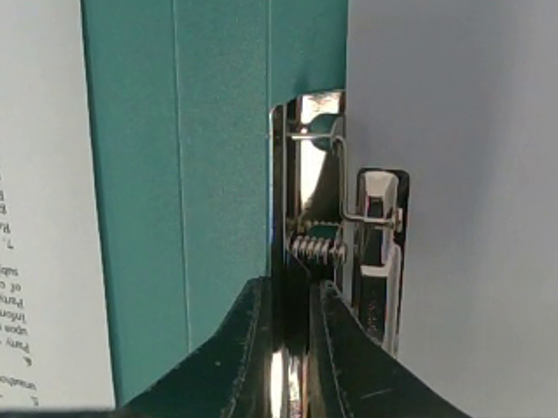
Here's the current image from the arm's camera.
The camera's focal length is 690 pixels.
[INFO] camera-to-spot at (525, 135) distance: 13.1 centimetres
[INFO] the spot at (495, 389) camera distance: 14.9 centimetres
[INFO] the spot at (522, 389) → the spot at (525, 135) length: 5.6 centimetres
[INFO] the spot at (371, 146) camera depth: 14.0 centimetres
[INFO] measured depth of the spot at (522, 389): 14.8 centimetres
